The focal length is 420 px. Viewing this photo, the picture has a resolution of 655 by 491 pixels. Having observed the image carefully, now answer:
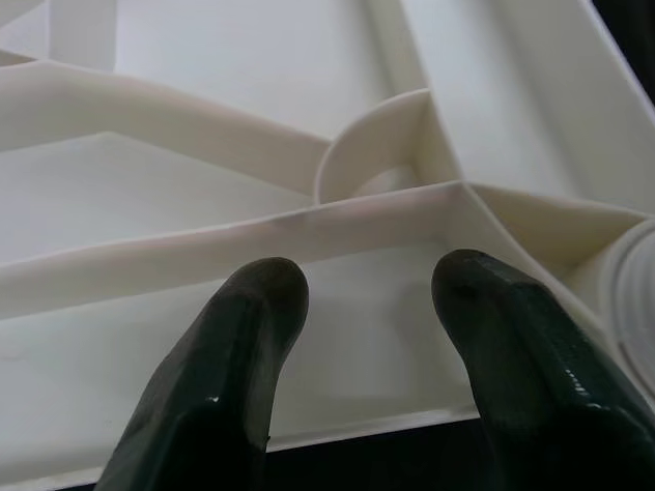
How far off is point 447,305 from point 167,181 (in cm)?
9.8

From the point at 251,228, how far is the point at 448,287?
0.167ft

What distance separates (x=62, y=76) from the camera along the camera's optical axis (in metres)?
0.125

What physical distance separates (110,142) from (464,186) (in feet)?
0.392

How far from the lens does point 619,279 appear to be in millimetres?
90

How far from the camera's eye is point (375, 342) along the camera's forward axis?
111mm

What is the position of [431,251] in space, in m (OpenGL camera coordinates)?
(0.030, -0.002, -0.121)

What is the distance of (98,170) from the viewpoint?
145mm

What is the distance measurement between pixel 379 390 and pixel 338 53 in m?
0.115

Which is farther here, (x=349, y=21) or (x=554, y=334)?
(x=349, y=21)

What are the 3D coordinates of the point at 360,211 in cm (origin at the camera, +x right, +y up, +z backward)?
(0.8, 0.9, -11.0)

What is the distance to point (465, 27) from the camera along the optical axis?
0.155 metres

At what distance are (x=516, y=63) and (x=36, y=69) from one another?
0.159m

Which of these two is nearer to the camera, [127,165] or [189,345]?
[189,345]

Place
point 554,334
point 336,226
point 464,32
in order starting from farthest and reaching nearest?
point 464,32, point 336,226, point 554,334

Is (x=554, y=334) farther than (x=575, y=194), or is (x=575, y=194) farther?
(x=575, y=194)

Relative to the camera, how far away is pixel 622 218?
0.321 ft

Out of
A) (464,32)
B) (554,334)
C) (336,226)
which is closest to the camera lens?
(554,334)

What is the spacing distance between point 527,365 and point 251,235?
0.238 ft

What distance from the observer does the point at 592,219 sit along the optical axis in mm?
100

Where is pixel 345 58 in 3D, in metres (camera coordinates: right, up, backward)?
(0.006, 0.066, -0.149)

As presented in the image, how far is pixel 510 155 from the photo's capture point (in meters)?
0.135

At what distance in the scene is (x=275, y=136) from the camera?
12.0 cm
